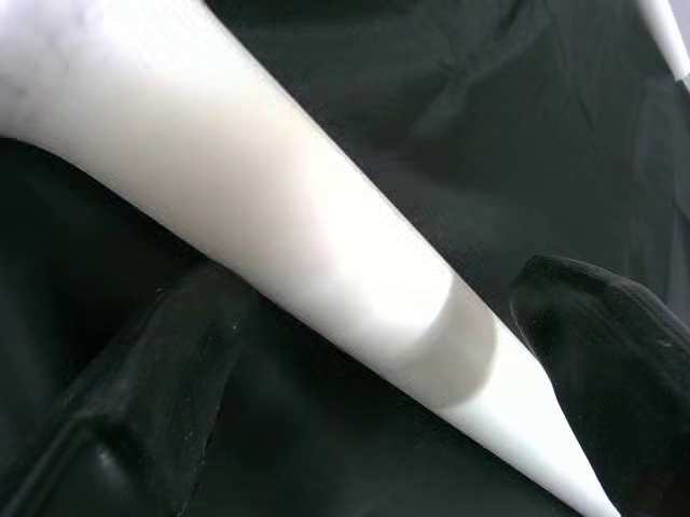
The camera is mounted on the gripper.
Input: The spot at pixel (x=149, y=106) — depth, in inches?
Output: roughly 2.6 inches
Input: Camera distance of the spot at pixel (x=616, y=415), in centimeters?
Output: roughly 6.6 centimeters
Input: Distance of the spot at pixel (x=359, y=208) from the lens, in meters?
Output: roughly 0.089 meters
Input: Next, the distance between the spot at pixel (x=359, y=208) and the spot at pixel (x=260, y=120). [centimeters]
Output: roughly 2.6 centimeters
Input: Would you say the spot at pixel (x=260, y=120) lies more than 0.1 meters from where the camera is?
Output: no
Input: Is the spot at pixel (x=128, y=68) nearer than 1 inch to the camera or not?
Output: no
